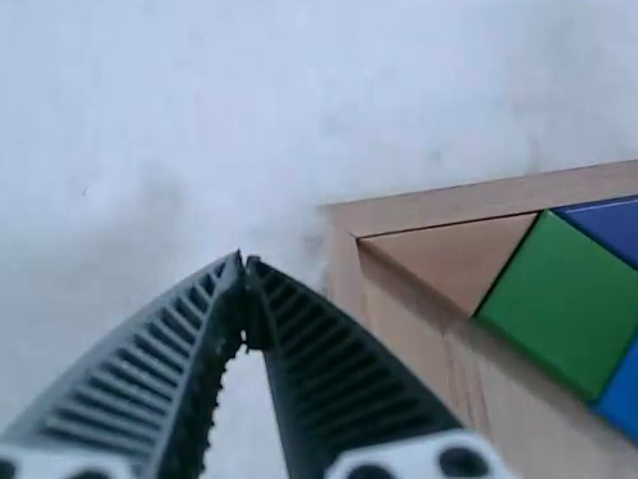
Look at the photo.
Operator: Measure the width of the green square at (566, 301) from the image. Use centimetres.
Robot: 3.3 centimetres.
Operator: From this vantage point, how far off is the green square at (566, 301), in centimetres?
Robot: 13.9 centimetres.
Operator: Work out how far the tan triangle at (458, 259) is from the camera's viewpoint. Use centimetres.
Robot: 14.4 centimetres.
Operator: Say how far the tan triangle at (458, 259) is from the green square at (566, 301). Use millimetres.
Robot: 26 millimetres.
